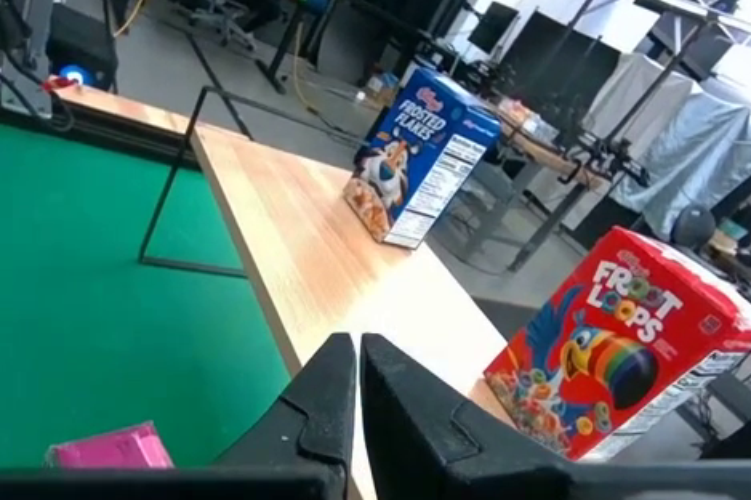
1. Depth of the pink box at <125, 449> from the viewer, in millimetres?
201 mm
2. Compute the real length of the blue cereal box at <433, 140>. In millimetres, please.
122 mm
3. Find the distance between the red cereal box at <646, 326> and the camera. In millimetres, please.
250 mm
